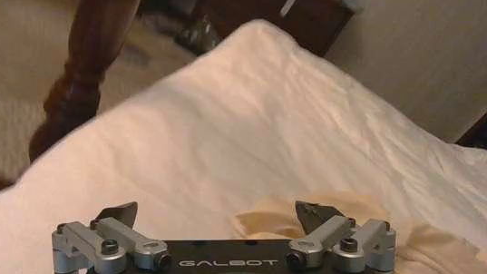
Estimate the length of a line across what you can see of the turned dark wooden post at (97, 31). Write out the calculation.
Actual span ≈ 8.9 cm
Endpoints: (73, 23), (123, 40)
Span in pixels = √((123 - 73)² + (40 - 23)²) = 53 px
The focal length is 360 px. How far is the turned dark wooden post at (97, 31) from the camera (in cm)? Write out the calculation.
Depth = focal length × actual span / span in pixels = 360 × 8.9 / 53 = 60.5 cm
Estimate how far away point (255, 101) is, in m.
0.67
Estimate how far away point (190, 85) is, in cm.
62.9
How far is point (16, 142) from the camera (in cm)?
120.3
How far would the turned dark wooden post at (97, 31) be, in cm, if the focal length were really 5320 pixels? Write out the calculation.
Depth = focal length × actual span / span in pixels = 5320 × 8.9 / 53 = 893.4 cm
